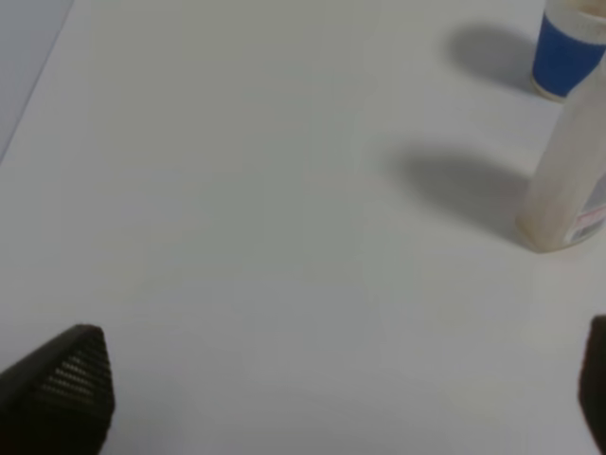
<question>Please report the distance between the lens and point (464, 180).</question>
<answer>Looks like 0.432 meters.</answer>
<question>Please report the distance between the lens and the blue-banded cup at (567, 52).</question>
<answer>Looks like 0.426 meters.</answer>
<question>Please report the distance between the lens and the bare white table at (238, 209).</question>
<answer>Looks like 0.428 meters.</answer>
